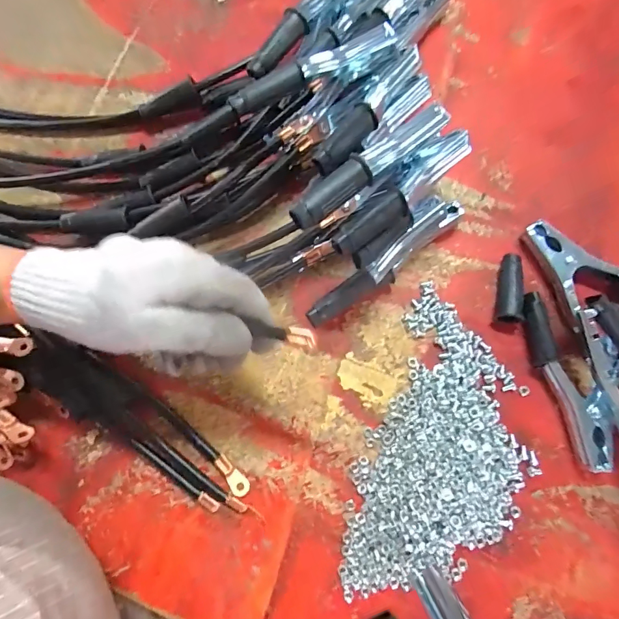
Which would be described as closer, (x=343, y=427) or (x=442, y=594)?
(x=442, y=594)

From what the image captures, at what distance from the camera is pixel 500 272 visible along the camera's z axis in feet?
1.203

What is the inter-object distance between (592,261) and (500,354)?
0.369 feet

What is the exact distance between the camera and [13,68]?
17.75 inches

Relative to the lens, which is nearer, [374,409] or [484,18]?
[374,409]

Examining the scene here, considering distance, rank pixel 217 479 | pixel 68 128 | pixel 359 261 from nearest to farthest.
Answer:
pixel 359 261 → pixel 217 479 → pixel 68 128

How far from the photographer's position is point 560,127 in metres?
0.408

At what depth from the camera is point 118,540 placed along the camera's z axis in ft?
1.088

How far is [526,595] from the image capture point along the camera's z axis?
312 mm

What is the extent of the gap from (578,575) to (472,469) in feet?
0.373

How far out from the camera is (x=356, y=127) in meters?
0.314

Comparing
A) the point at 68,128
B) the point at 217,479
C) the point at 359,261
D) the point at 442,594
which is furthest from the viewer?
the point at 68,128

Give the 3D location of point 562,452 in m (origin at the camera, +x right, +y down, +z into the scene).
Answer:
(0.209, 0.118, 0.334)

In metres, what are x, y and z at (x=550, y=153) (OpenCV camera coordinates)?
(0.240, -0.155, 0.401)

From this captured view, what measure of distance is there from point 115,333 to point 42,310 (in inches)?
1.60

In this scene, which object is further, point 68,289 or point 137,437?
point 137,437

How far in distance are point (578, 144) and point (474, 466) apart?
1.076ft

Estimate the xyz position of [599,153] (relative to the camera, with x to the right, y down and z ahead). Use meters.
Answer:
(0.285, -0.153, 0.397)

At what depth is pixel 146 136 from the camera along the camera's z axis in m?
0.424

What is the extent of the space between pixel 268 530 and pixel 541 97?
0.497 meters

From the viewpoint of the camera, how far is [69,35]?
0.464 metres

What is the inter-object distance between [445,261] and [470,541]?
0.767 ft

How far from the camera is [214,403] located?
352mm
